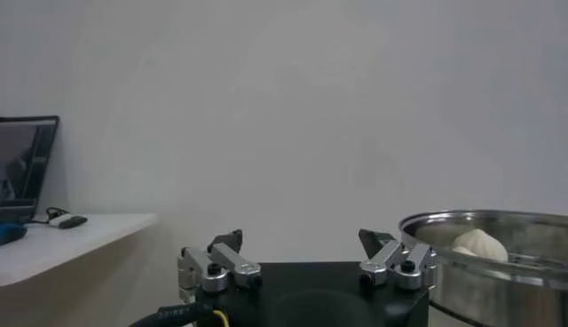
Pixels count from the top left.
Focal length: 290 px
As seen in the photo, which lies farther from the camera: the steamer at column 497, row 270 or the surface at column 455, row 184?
the surface at column 455, row 184

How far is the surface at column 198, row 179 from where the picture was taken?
66.1 cm

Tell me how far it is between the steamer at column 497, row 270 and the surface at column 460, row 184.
41.4 cm

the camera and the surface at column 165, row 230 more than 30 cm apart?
yes

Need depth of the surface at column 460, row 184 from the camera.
64.6 cm

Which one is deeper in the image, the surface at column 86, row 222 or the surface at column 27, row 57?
the surface at column 27, row 57

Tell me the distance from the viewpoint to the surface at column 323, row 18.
63.7 cm

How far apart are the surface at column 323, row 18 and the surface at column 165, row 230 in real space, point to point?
59.4 cm

